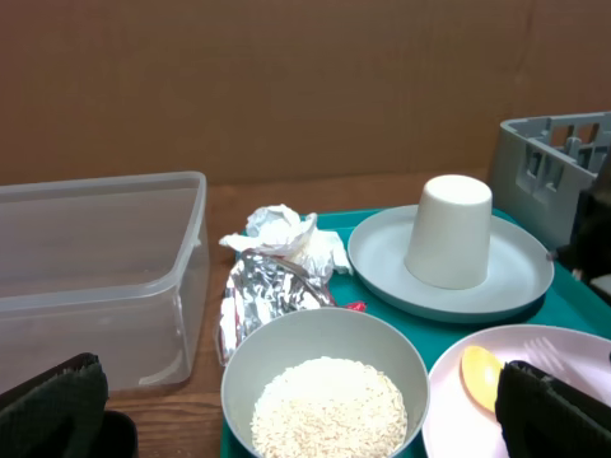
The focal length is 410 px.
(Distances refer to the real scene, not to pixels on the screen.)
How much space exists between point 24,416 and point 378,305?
0.318 metres

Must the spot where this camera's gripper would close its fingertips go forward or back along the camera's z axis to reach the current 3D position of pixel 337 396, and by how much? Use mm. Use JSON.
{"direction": "forward", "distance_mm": 176}

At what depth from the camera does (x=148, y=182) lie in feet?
1.268

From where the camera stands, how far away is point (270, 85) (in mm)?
562

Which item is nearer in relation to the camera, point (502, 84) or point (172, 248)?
point (172, 248)

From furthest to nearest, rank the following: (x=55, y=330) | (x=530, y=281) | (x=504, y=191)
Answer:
(x=504, y=191)
(x=530, y=281)
(x=55, y=330)

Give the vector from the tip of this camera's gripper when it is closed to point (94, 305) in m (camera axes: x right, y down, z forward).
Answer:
(-0.123, 0.011, 0.147)

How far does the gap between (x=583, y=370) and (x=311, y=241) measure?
0.237 meters

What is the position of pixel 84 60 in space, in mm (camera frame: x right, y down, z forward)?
(-291, -222, 539)

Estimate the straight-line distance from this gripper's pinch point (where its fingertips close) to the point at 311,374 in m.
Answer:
0.205

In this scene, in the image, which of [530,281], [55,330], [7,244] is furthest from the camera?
[7,244]

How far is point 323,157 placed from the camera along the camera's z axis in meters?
0.615

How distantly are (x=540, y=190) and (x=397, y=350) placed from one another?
262 mm

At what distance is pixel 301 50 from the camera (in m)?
0.542

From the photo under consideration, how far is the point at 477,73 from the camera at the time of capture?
56.7 cm

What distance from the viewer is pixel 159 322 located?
0.871ft

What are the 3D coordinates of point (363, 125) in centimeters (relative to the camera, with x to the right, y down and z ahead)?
(8.3, -14.9, 59.4)

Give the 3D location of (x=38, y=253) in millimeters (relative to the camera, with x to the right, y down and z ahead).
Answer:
(-268, 25, 411)

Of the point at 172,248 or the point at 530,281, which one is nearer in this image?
the point at 530,281

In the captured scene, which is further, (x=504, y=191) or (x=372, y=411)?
(x=504, y=191)

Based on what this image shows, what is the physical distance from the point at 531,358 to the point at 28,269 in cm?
46.4

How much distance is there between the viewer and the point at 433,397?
0.845ft

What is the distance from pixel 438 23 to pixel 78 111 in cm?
50.1

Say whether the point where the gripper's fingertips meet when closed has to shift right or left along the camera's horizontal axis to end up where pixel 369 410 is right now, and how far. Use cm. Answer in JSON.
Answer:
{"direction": "right", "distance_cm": 4.2}

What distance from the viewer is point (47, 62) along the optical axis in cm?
54.0

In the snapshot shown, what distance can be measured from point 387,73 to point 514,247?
0.949ft

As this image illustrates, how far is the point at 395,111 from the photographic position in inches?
23.11
